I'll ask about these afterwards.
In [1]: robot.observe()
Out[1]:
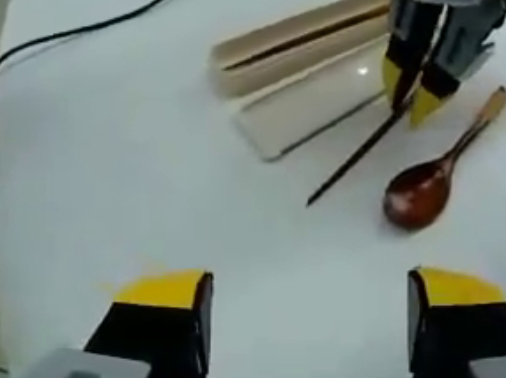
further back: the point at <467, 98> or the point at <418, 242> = the point at <467, 98>
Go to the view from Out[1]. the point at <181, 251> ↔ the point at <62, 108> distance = 21 centimeters
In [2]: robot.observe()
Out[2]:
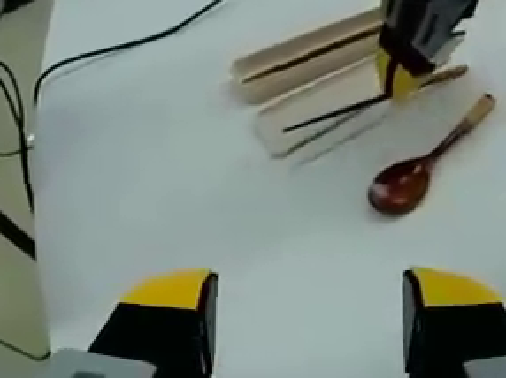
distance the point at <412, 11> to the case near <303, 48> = 17 centimeters
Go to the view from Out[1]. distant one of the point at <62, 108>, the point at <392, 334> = the point at <62, 108>
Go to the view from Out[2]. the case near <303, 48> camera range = 40 centimeters
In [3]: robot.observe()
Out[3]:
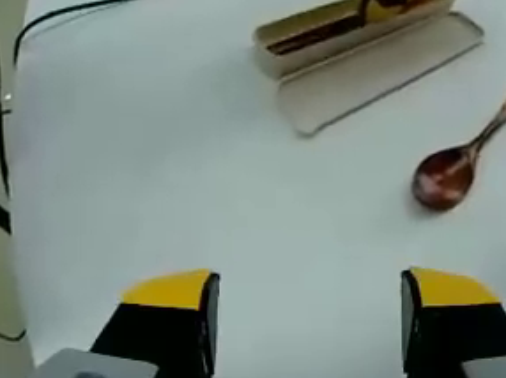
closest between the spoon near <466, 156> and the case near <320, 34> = the spoon
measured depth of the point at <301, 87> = 31 centimeters
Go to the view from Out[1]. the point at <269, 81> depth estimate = 32 centimeters
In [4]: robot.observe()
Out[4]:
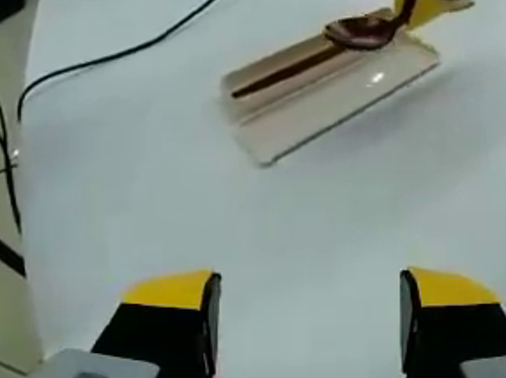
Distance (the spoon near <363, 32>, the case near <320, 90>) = 13 centimeters
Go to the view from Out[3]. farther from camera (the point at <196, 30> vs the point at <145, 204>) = the point at <196, 30>
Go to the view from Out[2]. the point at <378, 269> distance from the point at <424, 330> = 19 centimeters
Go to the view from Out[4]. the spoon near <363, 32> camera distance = 24 centimeters
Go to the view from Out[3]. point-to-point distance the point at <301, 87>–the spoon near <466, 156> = 15 centimeters
